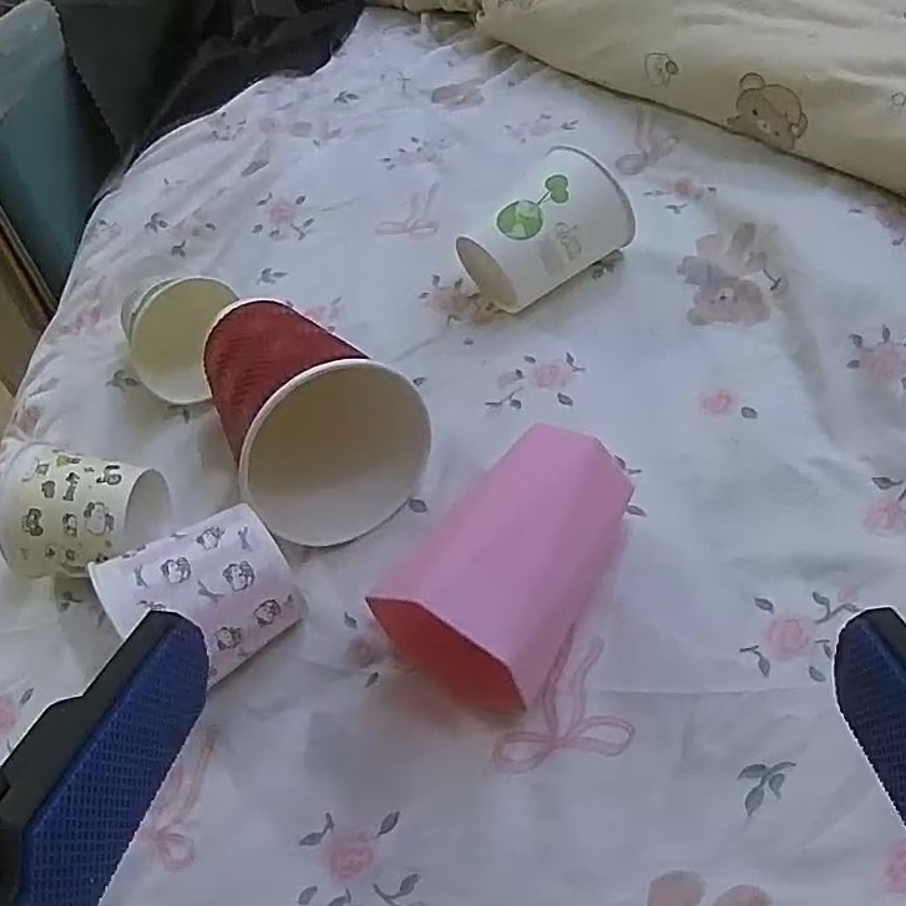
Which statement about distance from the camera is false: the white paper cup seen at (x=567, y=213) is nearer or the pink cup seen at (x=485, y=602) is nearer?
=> the white paper cup is nearer
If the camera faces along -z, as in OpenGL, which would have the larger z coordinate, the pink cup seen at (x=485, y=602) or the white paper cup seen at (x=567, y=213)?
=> the pink cup
